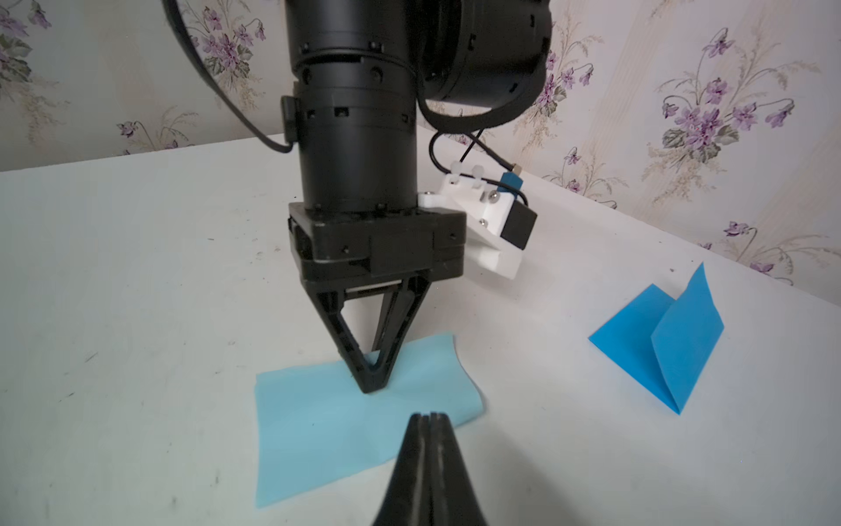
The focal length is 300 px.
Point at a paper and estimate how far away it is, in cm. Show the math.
Location: (331, 431)
Edge pixels: (259, 441), (462, 368)
Size in pixels = √((462 − 259)² + (441 − 368)²) = 216 px
Actual size ≈ 12.2 cm
Depth = focal length × actual size / size in pixels = 300 × 12.2 / 216 = 16.9 cm
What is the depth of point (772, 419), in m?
0.196
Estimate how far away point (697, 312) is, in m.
0.229
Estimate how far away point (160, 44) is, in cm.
40.1
